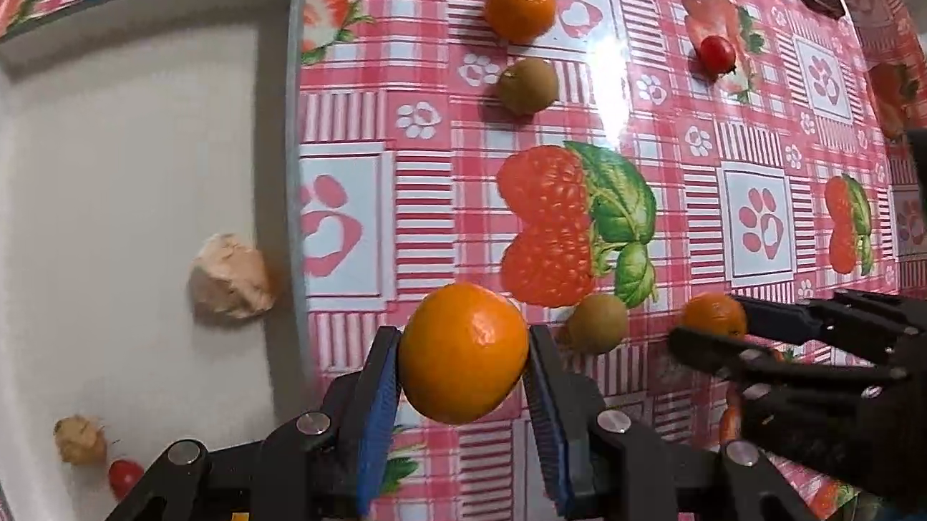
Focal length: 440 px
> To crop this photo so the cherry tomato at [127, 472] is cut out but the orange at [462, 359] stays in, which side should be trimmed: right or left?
Left.
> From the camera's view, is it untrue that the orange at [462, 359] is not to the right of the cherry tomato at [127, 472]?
Yes.
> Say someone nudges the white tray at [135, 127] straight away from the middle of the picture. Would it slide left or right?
Left.
